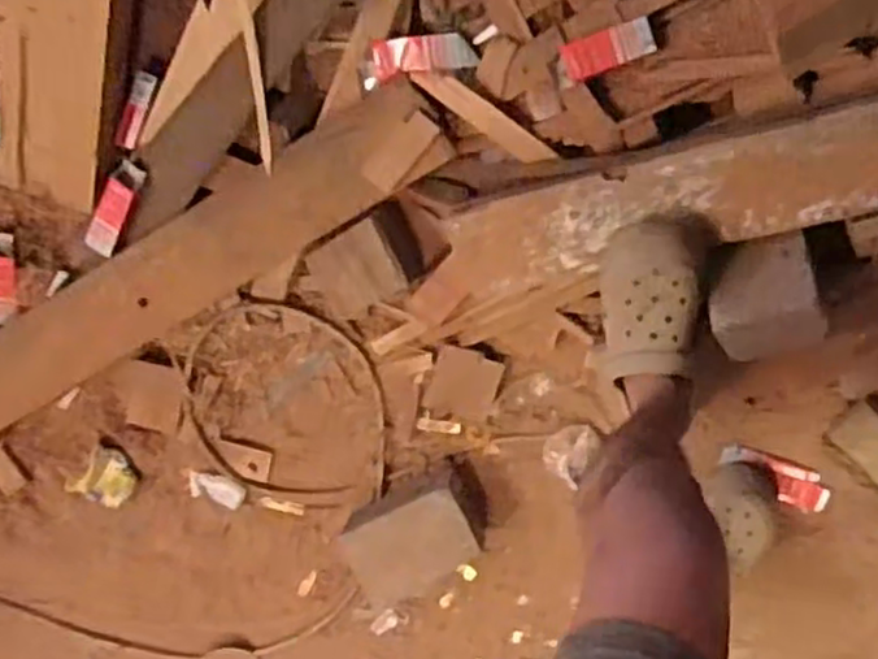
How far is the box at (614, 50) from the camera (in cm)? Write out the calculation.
Edges: (559, 68), (653, 33)
Real span: about 11.0 cm
Apparent span = sqrt((653 - 559)^2 + (68 - 33)^2) = 100 px
Focal length: about 920 px
Distance from the camera = focal length * real span / apparent span = 920 * 11.0 / 100 = 101.2 cm
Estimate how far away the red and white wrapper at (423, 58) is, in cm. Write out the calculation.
Edges: (366, 72), (477, 56)
Real span: about 13.0 cm
Apparent span = sqrt((477 - 366)^2 + (72 - 56)^2) = 112 px
Distance from the camera = focal length * real span / apparent span = 920 * 13.0 / 112 = 106.8 cm
